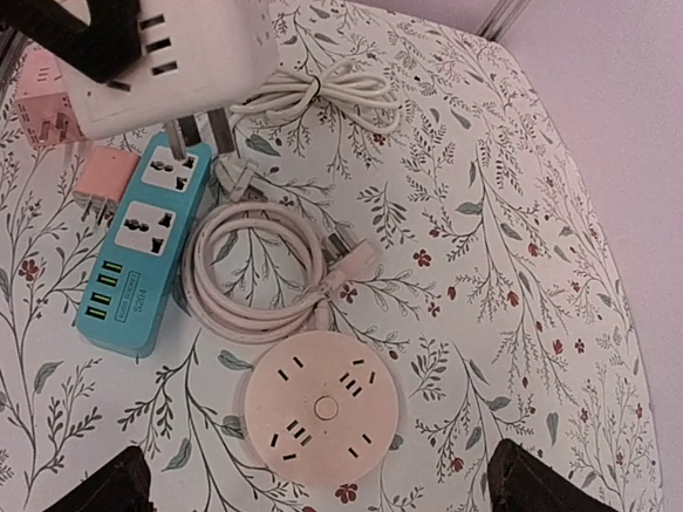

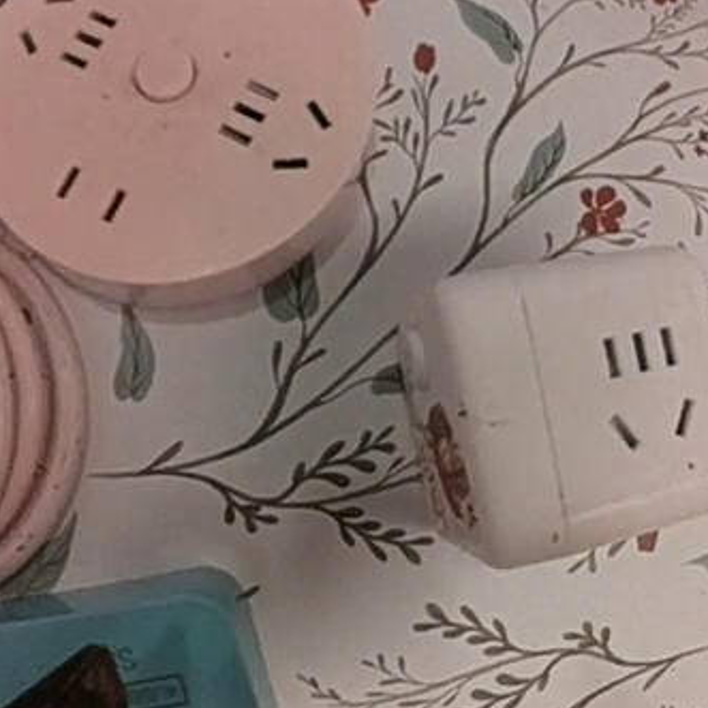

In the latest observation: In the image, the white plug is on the right.
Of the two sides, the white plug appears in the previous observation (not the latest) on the left.
